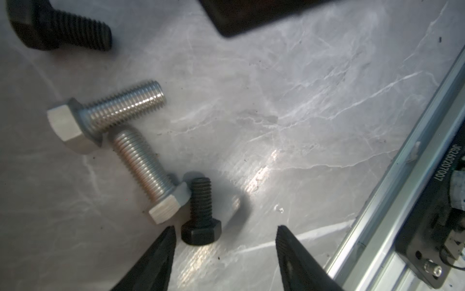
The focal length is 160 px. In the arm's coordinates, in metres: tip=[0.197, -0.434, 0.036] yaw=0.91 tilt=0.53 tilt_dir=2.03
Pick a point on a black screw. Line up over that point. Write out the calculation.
Black screw: pixel (201, 219)
Where the gripper would land: (223, 231)
Gap right in the picture ≈ -0.013 m
Gap up in the picture ≈ 0.009 m
Picture right, in the arm's axes = (cos(yaw), sin(yaw)) = (cos(0.91), sin(0.91)) = (0.614, 0.790)
Picture up, in the arm's axes = (-sin(yaw), cos(yaw)) = (-0.790, 0.614)
Move = gap right × picture right + gap up × picture up = -0.013 × (0.614, 0.790) + 0.009 × (-0.790, 0.614) = (-0.015, -0.005) m
Goal = tip + move = (0.197, -0.434) + (-0.015, -0.005) = (0.182, -0.439) m
Length of the move = √((-0.015)² + (-0.005)²) = 0.016 m
Lined up before moving (within 0.02 m)? 0.016 < 0.02, so yes
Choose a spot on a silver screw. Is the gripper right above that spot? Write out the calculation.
Silver screw: pixel (148, 171)
Where the gripper would land: (223, 231)
Gap right in the picture ≈ -0.041 m
Gap up in the picture ≈ 0.036 m
Picture right, in the arm's axes = (cos(yaw), sin(yaw)) = (cos(0.91), sin(0.91)) = (0.614, 0.790)
Picture up, in the arm's axes = (-sin(yaw), cos(yaw)) = (-0.790, 0.614)
Move = gap right × picture right + gap up × picture up = -0.041 × (0.614, 0.790) + 0.036 × (-0.790, 0.614) = (-0.054, -0.010) m
Goal = tip + move = (0.197, -0.434) + (-0.054, -0.010) = (0.143, -0.444) m
Length of the move = √((-0.054)² + (-0.010)²) = 0.055 m
Lined up (within 0.02 m)? 0.055 ≥ 0.02, so no
